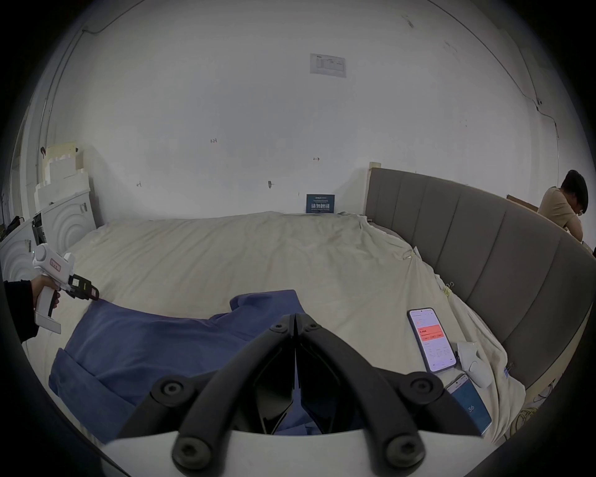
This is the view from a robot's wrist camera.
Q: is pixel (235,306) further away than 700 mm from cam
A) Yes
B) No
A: B
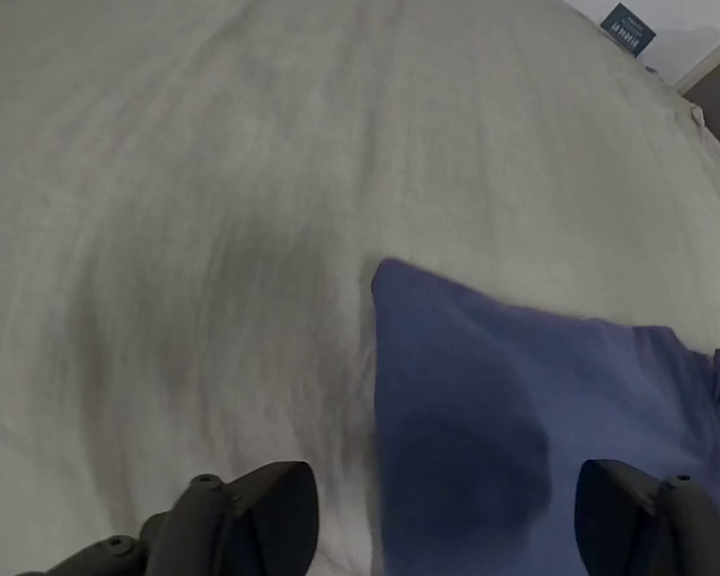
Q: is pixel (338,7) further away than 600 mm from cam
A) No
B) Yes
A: A
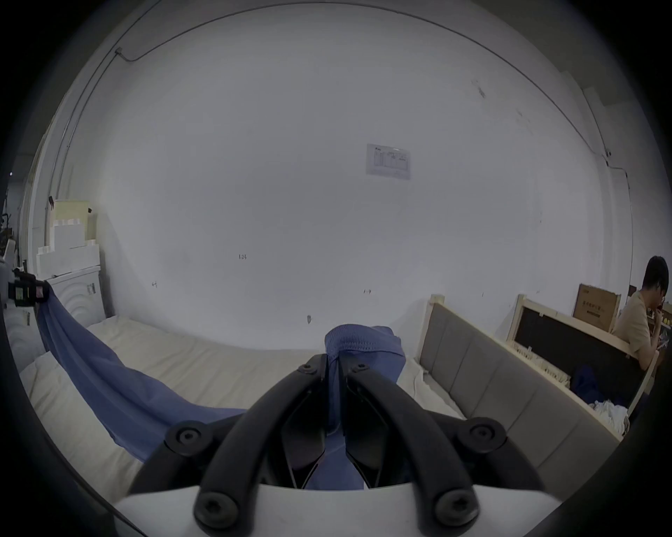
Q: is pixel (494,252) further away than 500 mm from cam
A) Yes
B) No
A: A
